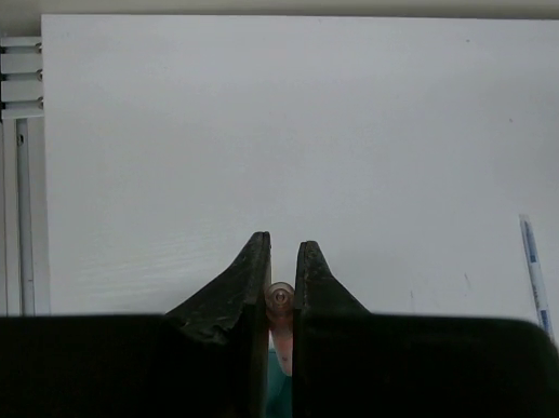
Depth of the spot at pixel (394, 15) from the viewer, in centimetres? 49.8 centimetres.
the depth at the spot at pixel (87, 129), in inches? 15.1 inches.
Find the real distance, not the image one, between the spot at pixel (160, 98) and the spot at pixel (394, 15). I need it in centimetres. 29.7 centimetres.
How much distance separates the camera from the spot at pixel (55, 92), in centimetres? 38.8 centimetres.
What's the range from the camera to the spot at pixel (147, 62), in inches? 16.3 inches.
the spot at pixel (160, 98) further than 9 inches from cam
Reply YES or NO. YES.
